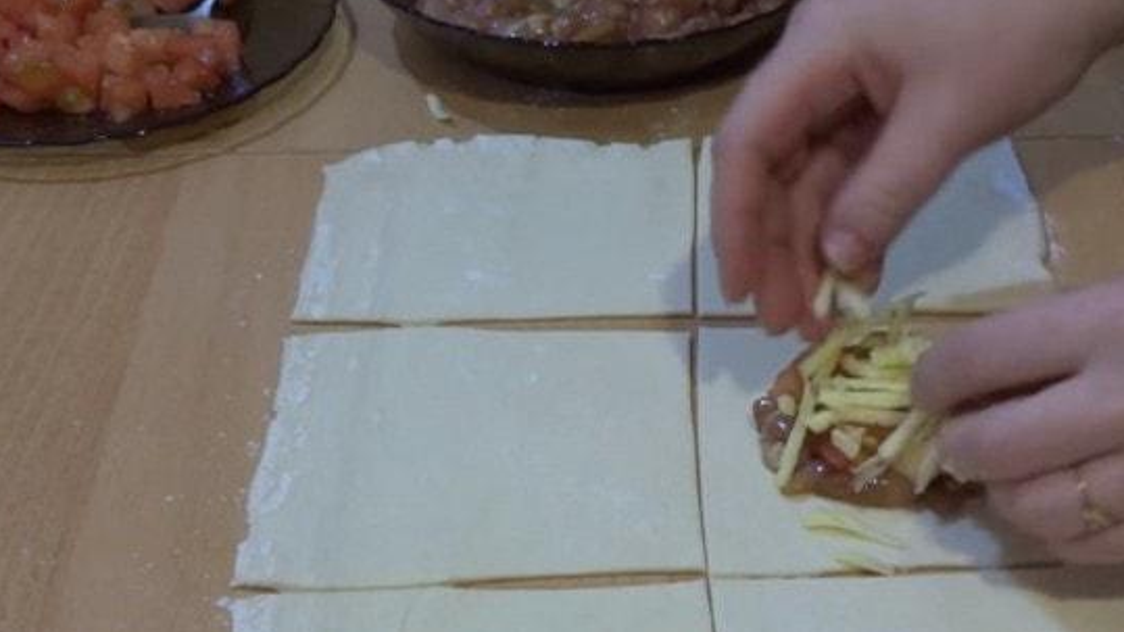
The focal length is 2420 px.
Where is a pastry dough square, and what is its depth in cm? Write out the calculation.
Position in the image: (474, 457)
Edges: (253, 482), (691, 441)
Size in pixels = √((691 − 253)² + (482 − 441)²) = 440 px
True size ≈ 12.5 cm
Depth = focal length × true size / size in pixels = 2420 × 12.5 / 440 = 68.8 cm
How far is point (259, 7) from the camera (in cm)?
86.0
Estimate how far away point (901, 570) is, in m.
0.661
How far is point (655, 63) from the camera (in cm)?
81.2
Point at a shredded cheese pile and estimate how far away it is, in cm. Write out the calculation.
Position in the image: (864, 391)
Edges: (847, 282), (874, 478)
Size in pixels = √((874 − 847)² + (478 − 282)²) = 198 px
True size ≈ 5.5 cm
Depth = focal length × true size / size in pixels = 2420 × 5.5 / 198 = 67.2 cm
